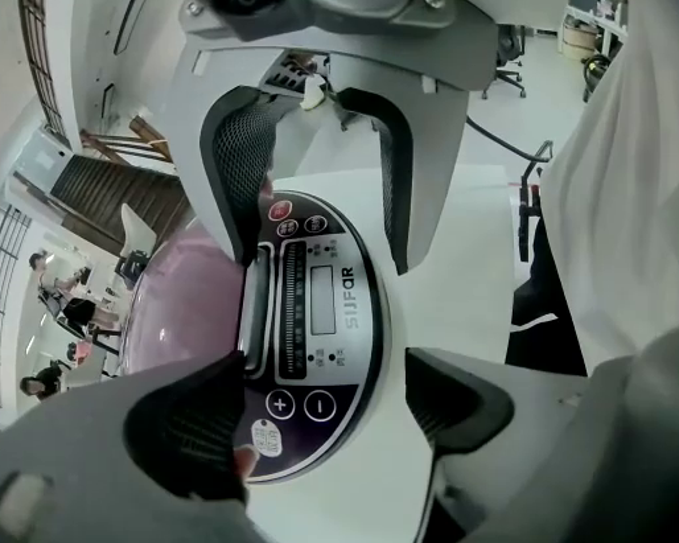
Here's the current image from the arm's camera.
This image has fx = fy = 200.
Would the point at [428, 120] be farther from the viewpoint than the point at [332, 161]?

no

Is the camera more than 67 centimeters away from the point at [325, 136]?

yes

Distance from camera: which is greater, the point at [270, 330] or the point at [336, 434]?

the point at [270, 330]

